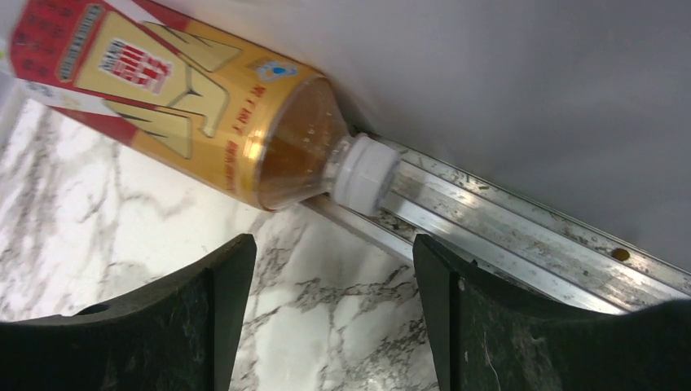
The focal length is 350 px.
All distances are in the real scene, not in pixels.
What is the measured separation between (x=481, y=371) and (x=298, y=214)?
0.392 feet

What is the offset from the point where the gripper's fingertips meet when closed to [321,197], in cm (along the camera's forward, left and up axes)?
(2.8, 0.7, 1.9)

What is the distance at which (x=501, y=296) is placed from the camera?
81 millimetres

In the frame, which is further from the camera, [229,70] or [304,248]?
[304,248]

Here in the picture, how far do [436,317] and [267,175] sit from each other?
78mm

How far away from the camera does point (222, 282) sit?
11.0 cm

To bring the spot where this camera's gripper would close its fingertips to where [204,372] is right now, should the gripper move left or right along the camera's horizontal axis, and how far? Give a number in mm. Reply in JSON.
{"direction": "left", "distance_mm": 33}

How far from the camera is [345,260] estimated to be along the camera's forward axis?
16.9 centimetres

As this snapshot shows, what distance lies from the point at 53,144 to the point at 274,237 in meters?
0.189

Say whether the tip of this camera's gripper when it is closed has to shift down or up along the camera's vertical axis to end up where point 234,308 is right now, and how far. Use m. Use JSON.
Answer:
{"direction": "down", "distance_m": 0.020}

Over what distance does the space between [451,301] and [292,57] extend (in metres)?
0.109

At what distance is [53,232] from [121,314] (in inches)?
8.95

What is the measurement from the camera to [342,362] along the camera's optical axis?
0.164m

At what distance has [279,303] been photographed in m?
0.177

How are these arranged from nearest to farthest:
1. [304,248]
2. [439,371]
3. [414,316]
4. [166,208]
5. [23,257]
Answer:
[439,371], [414,316], [304,248], [166,208], [23,257]

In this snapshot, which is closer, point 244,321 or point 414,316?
point 414,316

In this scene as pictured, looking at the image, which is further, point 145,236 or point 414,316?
point 145,236

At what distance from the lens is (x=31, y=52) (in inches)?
6.11

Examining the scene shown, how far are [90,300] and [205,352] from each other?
0.566ft

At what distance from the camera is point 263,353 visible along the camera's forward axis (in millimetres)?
177

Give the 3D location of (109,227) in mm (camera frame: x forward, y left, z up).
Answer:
(219, 150, -19)

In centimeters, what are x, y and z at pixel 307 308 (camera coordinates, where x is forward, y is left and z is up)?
(17.2, 2.0, -5.4)

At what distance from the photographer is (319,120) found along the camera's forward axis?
0.458 ft

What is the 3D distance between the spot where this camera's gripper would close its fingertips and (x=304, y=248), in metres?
0.032

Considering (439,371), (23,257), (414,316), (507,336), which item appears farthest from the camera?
(23,257)

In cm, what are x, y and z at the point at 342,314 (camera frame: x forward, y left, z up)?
(16.6, 0.3, -5.5)

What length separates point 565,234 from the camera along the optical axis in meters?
0.174
